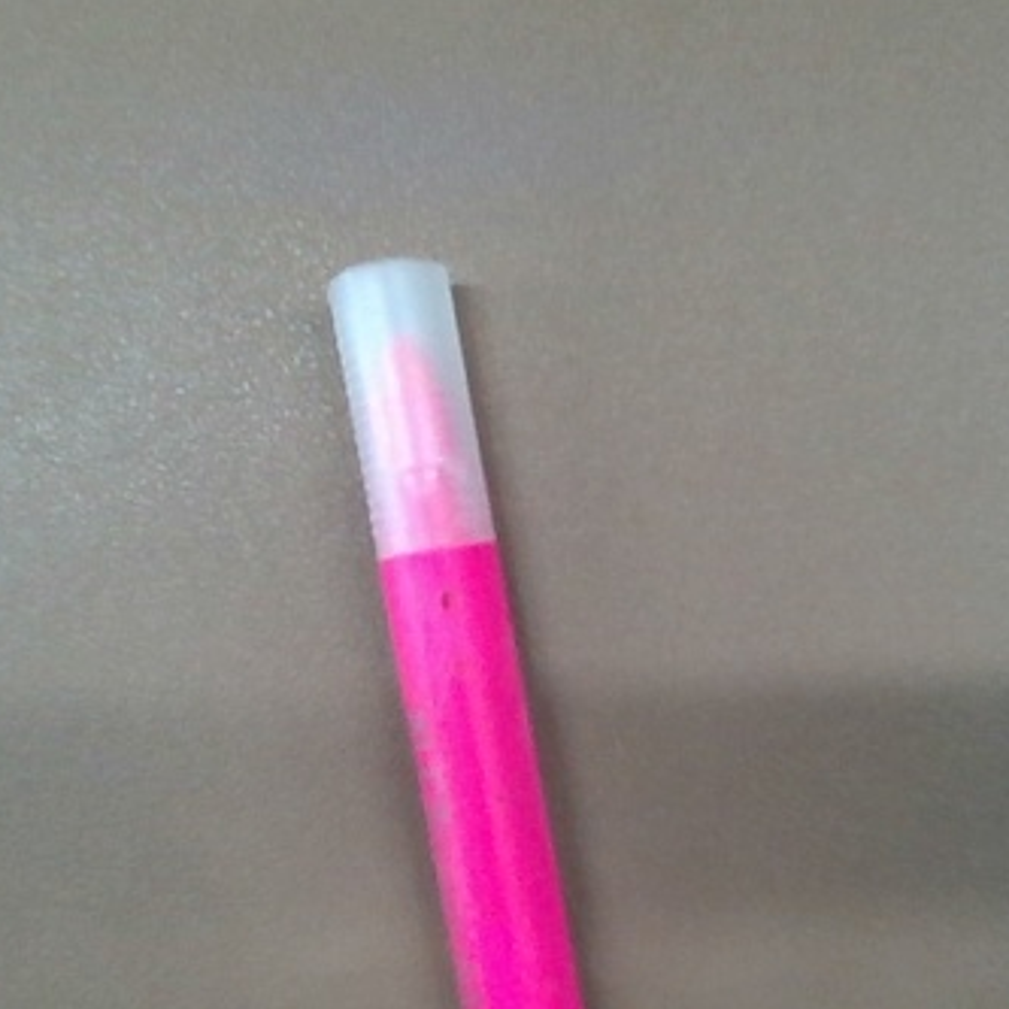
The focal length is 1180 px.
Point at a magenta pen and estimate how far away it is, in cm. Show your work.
Position in the image: (440, 574)
Opposite edges: (420, 783), (533, 762)
Apparent size = sqrt((533 - 420)^2 + (783 - 762)^2) = 115 px
Physical size: about 1.5 cm
Distance = focal length * physical size / apparent size = 1180 * 1.5 / 115 = 15.4 cm
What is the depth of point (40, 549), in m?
0.16
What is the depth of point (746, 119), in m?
0.15
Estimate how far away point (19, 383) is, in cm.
15.8
